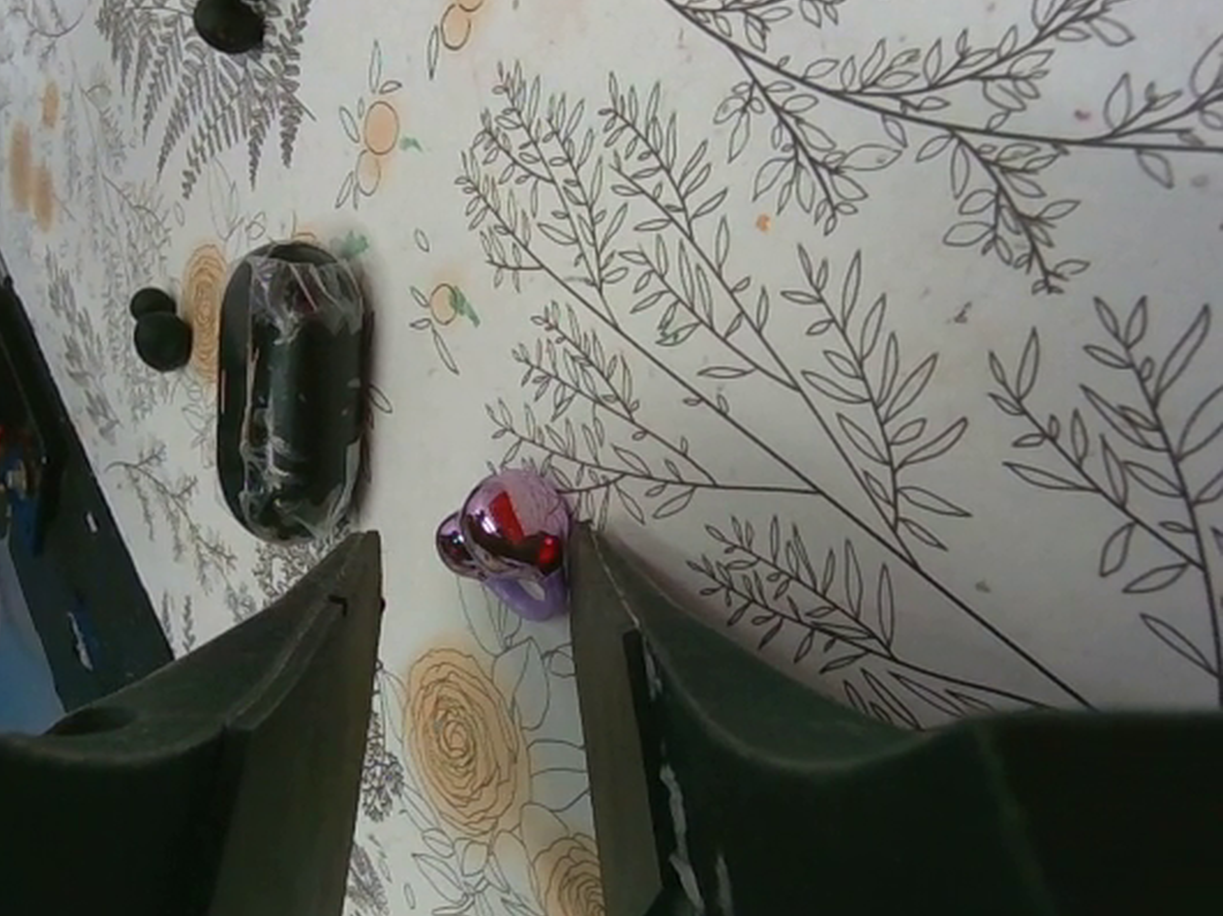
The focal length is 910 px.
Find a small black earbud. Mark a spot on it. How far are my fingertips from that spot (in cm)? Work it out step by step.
Where the fingertips would meet: pixel (477, 551), depth: about 14.9 cm
Small black earbud: pixel (231, 26), depth: about 22.1 cm
Ahead = object depth - fingertip depth = 22.1 - 14.9 = 7.2 cm
Right of the fingertips: about -6.1 cm
Down from the fingertips: about -11.9 cm
Straight-line distance = sqrt(ahead^2 + right^2 + down^2) = sqrt(7.2^2 + (-6.1)^2 + (-11.9)^2) = 15.2 cm
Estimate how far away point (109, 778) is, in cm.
4.3
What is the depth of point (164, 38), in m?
0.276
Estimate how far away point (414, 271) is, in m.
0.186
